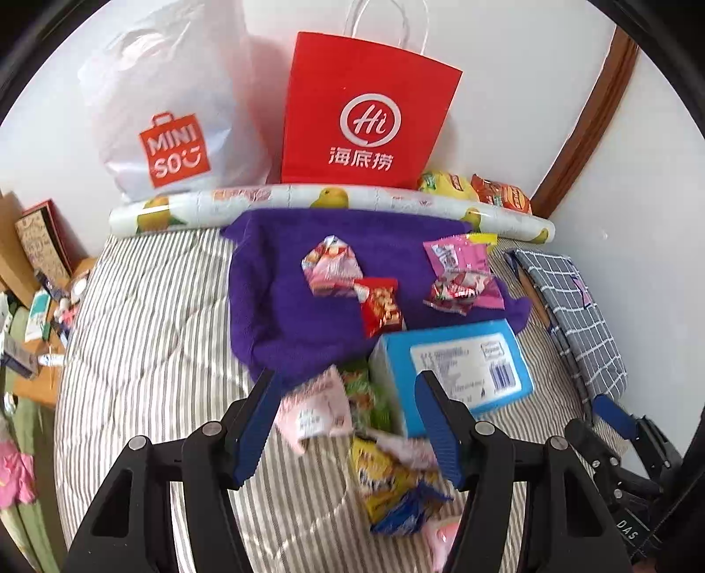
From the camera's point of view, which is nearer: the spot at x=298, y=420 or the spot at x=413, y=214? the spot at x=298, y=420
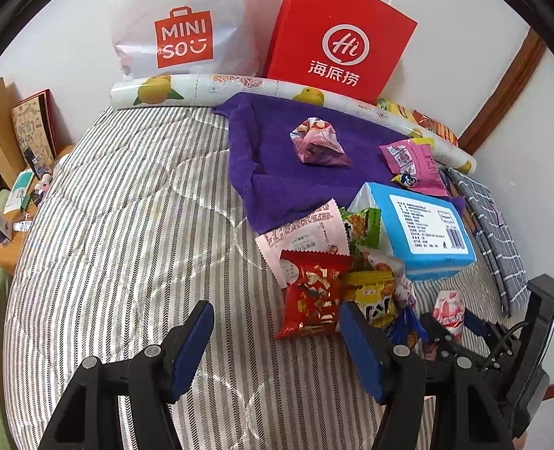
From the camera's point of view, which is nearer: the spot at x=119, y=181 or the spot at x=340, y=401? the spot at x=340, y=401
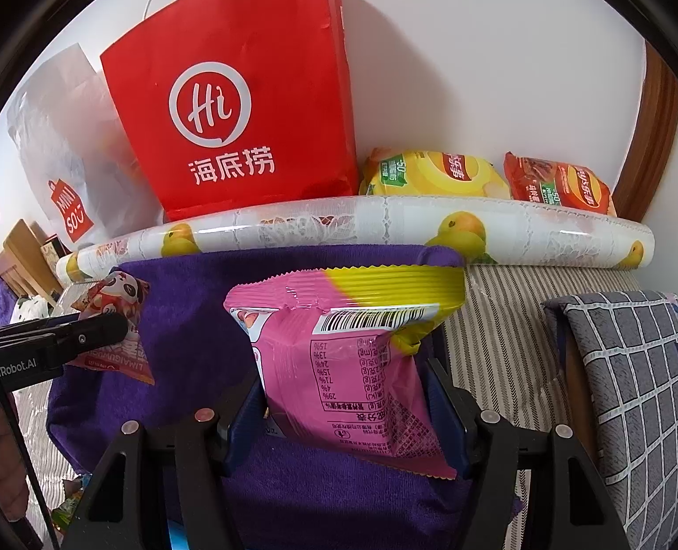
From the camera's point of view, which is nearer: the spot at x=476, y=396 or the spot at x=563, y=226? the spot at x=476, y=396
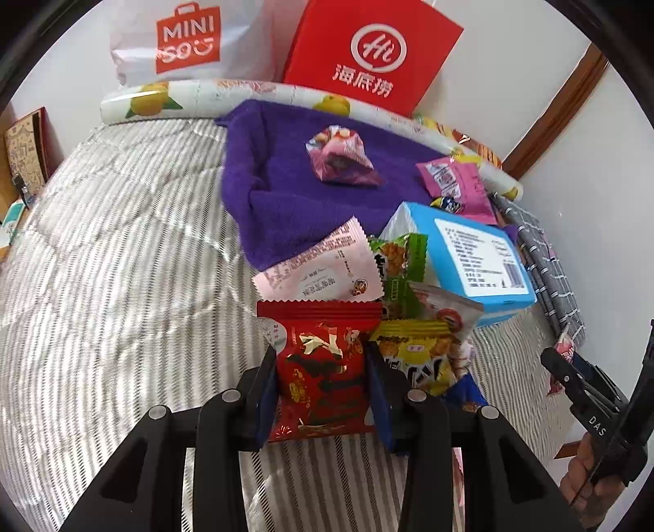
From the camera's point of view, which is nearer: the spot at x=435, y=357 or the spot at x=310, y=131? the spot at x=435, y=357
